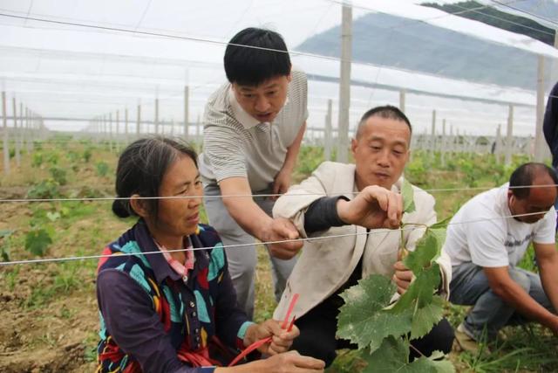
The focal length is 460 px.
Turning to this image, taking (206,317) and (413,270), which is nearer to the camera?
(413,270)

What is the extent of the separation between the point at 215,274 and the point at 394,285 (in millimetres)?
488

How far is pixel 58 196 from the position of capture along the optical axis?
4.68 meters

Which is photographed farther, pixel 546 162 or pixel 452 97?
pixel 452 97

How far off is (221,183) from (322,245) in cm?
35

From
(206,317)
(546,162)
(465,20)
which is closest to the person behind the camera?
(206,317)

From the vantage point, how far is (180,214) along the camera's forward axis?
1.11 meters

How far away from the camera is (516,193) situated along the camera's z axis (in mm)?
1792

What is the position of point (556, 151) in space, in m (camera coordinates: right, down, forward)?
(1.30, -0.16, 2.17)

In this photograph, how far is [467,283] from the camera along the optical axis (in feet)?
6.63

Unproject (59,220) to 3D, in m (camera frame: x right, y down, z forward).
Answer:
(-1.68, 0.26, 3.56)

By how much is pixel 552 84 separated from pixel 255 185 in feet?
4.59

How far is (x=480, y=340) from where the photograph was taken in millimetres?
1923

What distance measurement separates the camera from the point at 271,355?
1.17 m

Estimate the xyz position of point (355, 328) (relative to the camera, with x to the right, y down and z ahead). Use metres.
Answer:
(0.16, 0.31, 1.00)

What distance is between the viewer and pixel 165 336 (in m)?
1.08

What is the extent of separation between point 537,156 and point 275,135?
1.63 m

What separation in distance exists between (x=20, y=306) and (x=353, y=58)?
174 centimetres

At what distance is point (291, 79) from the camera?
146 centimetres

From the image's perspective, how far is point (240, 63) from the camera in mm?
1198

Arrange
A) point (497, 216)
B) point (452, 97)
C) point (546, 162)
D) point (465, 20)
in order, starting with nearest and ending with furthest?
point (465, 20), point (497, 216), point (546, 162), point (452, 97)

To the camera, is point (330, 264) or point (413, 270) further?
point (330, 264)

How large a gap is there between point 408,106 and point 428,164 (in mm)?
1673
